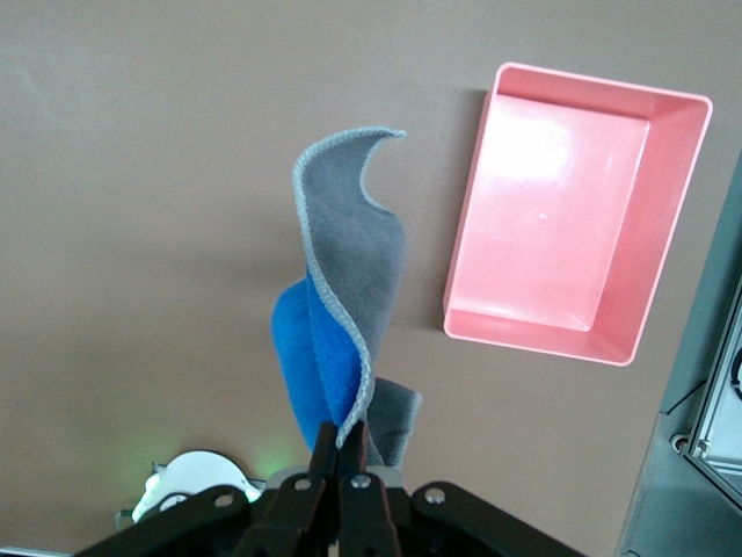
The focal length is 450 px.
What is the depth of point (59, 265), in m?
0.66
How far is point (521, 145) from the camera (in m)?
0.60
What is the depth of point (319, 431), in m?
0.15
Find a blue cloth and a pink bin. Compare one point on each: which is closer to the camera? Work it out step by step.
Blue cloth: at (331, 318), depth ≈ 15.4 cm
Pink bin: at (583, 163), depth ≈ 60.3 cm
Compare the depths: 15.4 < 60.3
Closer to the camera: blue cloth
